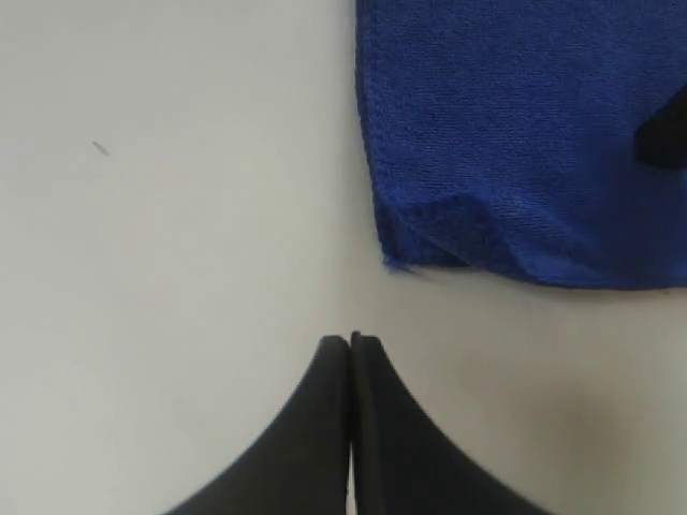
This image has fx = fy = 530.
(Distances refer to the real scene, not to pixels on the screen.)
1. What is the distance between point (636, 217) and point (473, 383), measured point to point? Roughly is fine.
0.09 m
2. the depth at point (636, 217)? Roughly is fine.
0.20 m
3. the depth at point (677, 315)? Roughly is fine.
0.21 m
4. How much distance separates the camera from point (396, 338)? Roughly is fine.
0.19 m
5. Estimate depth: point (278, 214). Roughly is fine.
0.19 m
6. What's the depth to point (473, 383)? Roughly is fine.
0.19 m
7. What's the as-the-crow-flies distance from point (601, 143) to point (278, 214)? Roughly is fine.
0.13 m
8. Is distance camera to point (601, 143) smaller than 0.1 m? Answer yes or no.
no
